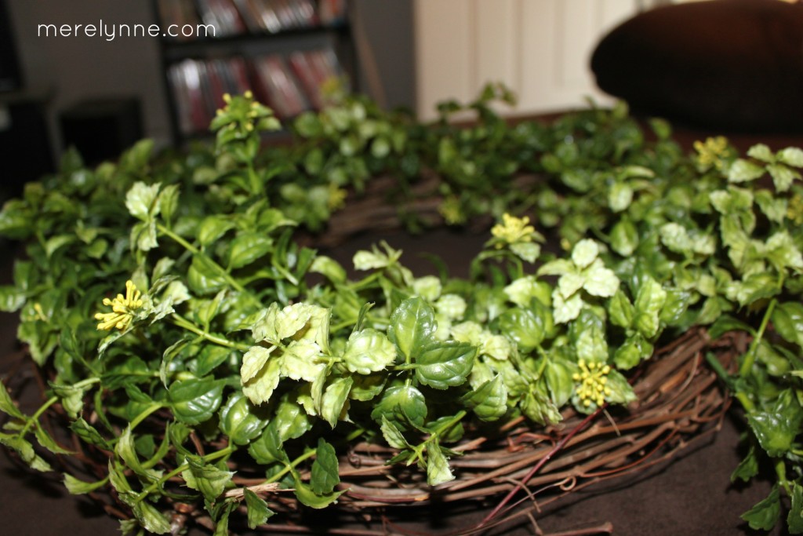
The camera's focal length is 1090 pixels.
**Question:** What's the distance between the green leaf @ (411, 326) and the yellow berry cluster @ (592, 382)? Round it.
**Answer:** About 13cm.

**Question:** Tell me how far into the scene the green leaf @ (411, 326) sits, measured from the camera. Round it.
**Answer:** About 67cm.

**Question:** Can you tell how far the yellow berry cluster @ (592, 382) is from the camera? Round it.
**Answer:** Maybe 71cm.

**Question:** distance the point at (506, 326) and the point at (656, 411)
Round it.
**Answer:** Roughly 12cm.

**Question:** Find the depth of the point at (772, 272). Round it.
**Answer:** About 80cm from the camera.

